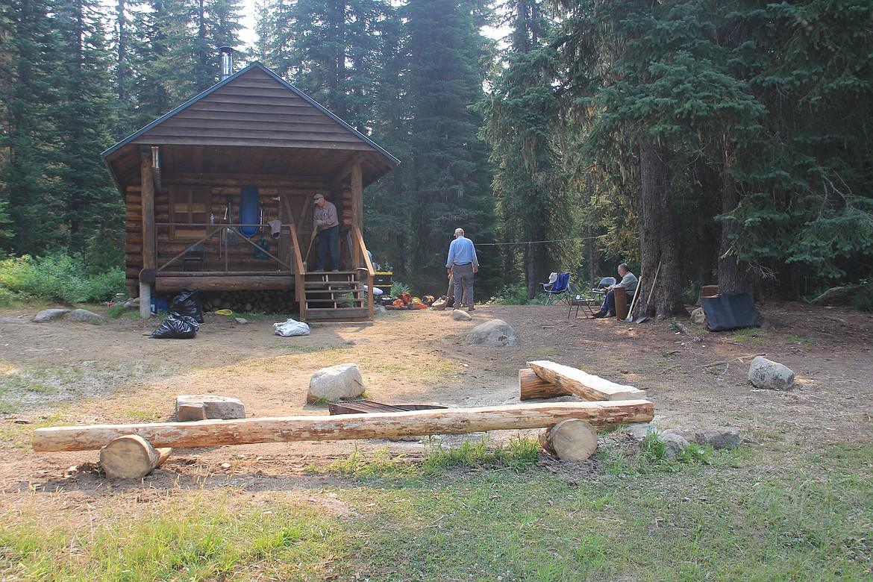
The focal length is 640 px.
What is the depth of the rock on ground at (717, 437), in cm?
490.6
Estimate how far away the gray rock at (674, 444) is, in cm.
468.4
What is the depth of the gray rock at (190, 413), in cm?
524.6
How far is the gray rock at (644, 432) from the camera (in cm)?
517.6
